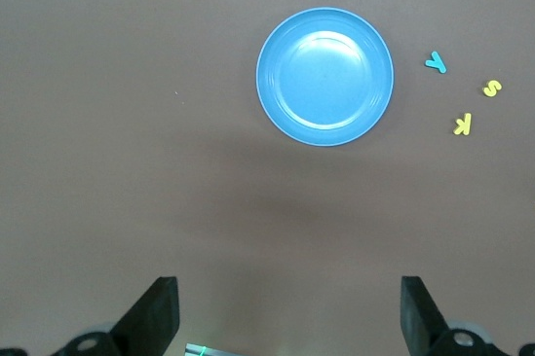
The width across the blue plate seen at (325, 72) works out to 19.7 cm.
